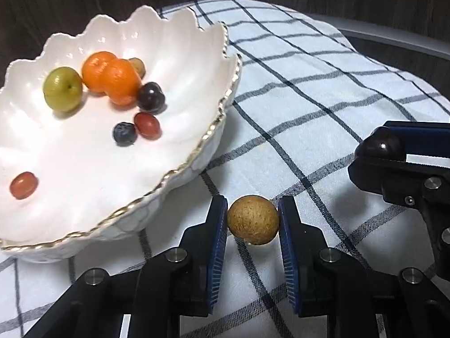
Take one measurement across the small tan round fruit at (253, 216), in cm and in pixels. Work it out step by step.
True span ≈ 2.2 cm
Edges: (253, 194), (253, 245)
Span in pixels = 245 - 194 = 51 px
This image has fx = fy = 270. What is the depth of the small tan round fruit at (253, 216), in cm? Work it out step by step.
Depth = focal length * true span / span in pixels = 270 * 2.2 / 51 = 11.6 cm
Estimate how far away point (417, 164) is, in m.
0.103
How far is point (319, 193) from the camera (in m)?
0.185
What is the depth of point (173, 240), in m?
0.166
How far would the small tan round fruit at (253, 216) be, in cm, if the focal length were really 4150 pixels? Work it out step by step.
Depth = focal length * true span / span in pixels = 4150 * 2.2 / 51 = 179.0 cm
